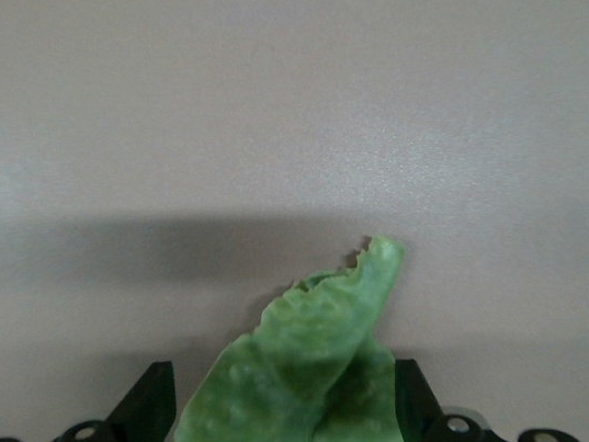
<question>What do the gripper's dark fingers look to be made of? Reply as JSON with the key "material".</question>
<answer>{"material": "plastic"}</answer>
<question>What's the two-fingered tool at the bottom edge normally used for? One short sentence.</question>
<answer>It's used to grasp and hold objects.</answer>
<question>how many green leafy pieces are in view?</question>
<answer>just one</answer>
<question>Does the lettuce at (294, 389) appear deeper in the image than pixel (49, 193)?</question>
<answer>no</answer>
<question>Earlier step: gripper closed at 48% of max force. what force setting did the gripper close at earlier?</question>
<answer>48% of max force</answer>
